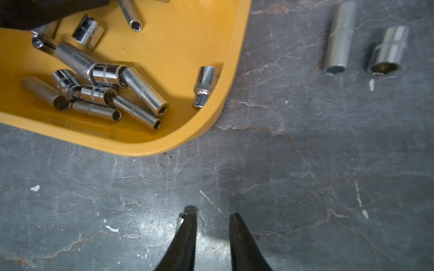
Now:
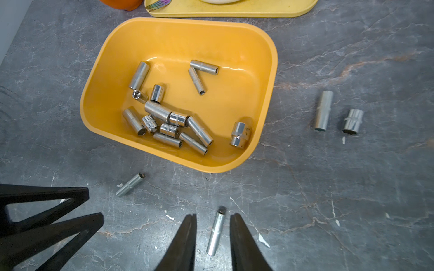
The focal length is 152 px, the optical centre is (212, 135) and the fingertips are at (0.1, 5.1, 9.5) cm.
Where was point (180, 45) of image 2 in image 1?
out of view
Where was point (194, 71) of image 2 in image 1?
out of view
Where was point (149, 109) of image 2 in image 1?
[64, 58]
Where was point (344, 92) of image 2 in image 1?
[371, 8]
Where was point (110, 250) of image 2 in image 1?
out of view
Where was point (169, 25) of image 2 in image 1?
out of view
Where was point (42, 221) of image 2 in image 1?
out of view
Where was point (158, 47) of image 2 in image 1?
out of view
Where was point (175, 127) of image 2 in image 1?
[106, 89]
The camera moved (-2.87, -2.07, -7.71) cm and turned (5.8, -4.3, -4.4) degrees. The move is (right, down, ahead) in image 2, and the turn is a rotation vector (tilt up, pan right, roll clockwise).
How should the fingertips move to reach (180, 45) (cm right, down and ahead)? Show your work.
Match in image 1: out of view, so can't triangulate
Depth ≈ 23.5 cm
Right of the camera ≈ -5.0 cm
Down from the camera ≈ -13.0 cm
From the fingertips = (right, down, depth) - fingertips = (-5.0, -13.0, 23.5) - (0.1, 5.1, 9.5) = (-5.1, -18.1, 14.0) cm
Would closing now pinch that exact spot? no
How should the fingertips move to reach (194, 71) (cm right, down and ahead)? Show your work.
Match in image 1: out of view, so can't triangulate
Depth ≈ 24.2 cm
Right of the camera ≈ -3.0 cm
Down from the camera ≈ -9.4 cm
From the fingertips = (right, down, depth) - fingertips = (-3.0, -9.4, 24.2) - (0.1, 5.1, 9.5) = (-3.1, -14.5, 14.7) cm
Would closing now pinch that exact spot? no
